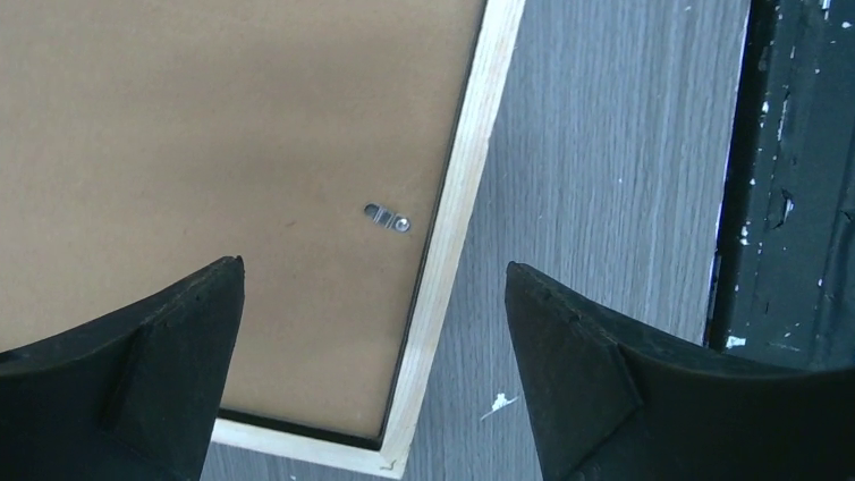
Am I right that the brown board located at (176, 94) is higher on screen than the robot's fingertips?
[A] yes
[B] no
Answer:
A
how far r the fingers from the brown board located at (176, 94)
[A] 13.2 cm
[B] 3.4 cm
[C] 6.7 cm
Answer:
A
